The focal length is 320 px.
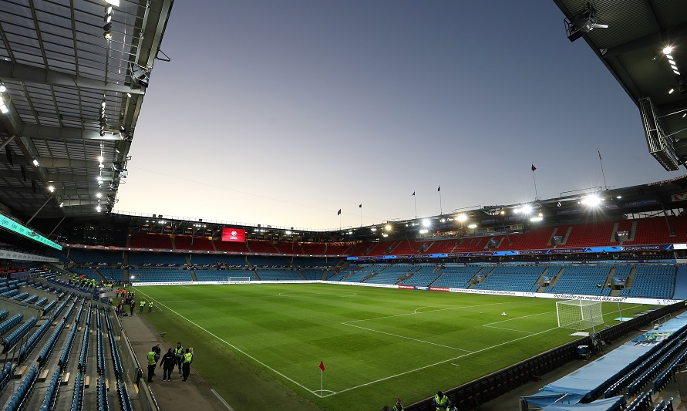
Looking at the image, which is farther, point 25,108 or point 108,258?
point 108,258

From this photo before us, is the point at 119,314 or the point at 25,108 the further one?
the point at 119,314

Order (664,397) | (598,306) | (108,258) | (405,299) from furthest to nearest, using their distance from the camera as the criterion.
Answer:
(108,258)
(405,299)
(598,306)
(664,397)

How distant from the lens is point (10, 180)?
27.3 metres

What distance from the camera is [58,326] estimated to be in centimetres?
1804

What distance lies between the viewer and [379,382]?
13345mm

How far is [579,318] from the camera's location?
2484cm

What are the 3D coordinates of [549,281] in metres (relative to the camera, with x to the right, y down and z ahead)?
(28.60, 10.61, 44.35)

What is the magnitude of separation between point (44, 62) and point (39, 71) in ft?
1.41

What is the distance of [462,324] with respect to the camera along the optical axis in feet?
83.0

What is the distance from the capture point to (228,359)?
1644cm

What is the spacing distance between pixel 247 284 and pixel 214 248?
18784 millimetres

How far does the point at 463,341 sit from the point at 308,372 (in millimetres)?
10575

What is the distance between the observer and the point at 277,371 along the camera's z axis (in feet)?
48.5

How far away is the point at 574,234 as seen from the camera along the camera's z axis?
49.5 meters

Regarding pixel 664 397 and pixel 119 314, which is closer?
pixel 664 397

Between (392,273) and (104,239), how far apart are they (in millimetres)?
60216

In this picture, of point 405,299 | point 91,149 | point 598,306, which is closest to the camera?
point 91,149

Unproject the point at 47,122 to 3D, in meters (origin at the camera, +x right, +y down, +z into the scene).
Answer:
(-15.56, -4.37, 16.99)

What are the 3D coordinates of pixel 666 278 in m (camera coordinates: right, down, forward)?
(35.65, 8.09, 35.15)

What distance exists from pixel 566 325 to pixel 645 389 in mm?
15734

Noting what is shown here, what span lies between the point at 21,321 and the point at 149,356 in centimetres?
1143

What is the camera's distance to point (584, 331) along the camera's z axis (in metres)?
21.7
